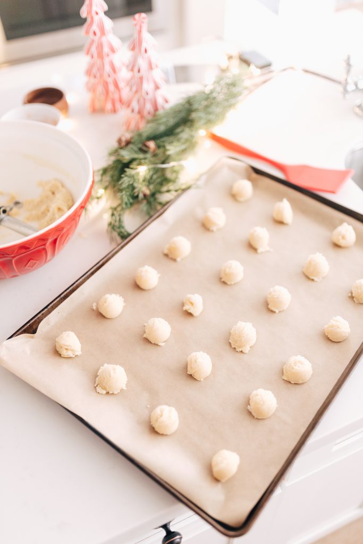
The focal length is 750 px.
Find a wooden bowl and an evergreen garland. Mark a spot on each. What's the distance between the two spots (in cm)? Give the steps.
Wooden bowl: at (48, 98), depth ≈ 151.0 cm
Evergreen garland: at (163, 150), depth ≈ 137.5 cm
Difference across the image ≈ 26.9 cm
Depth difference = 151.0 − 137.5 = 13.5 cm
Distance = √(difference across the image² + depth difference²) = √(26.9² + 13.5²) = 30.1 cm
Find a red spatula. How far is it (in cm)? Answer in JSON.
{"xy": [295, 170], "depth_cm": 136.5}
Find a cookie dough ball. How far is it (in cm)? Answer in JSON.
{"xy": [225, 465], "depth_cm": 99.3}
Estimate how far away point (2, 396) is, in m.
1.093
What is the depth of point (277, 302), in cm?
115.5
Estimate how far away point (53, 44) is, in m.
1.936
